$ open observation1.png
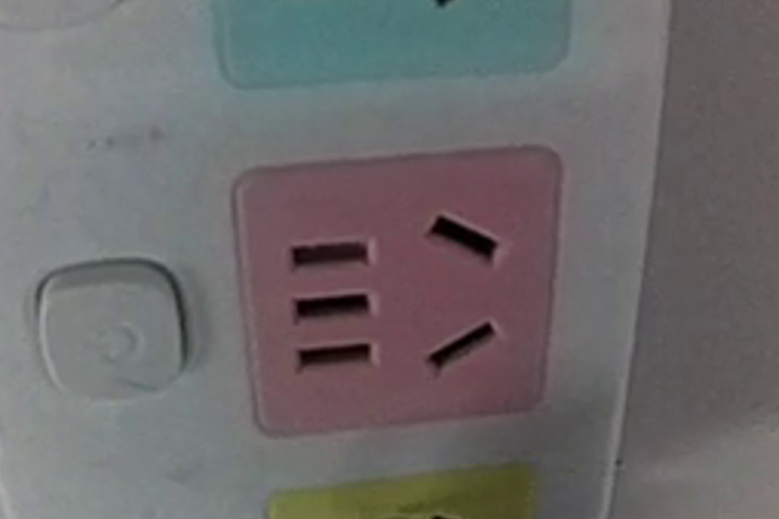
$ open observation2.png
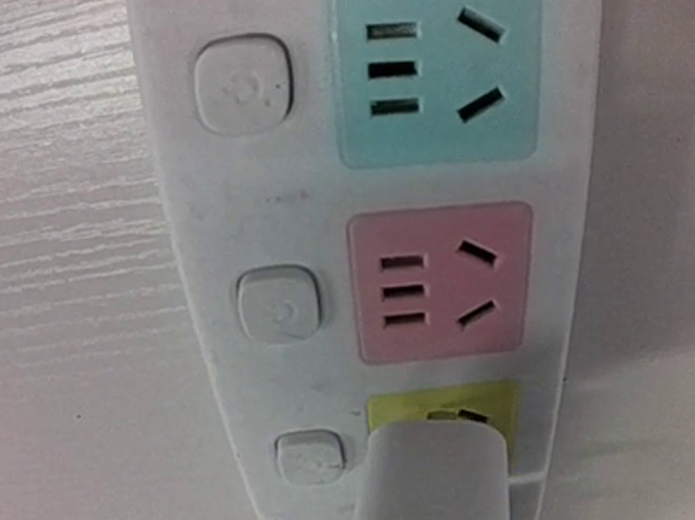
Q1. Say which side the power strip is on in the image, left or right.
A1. right

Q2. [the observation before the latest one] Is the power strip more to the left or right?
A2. right

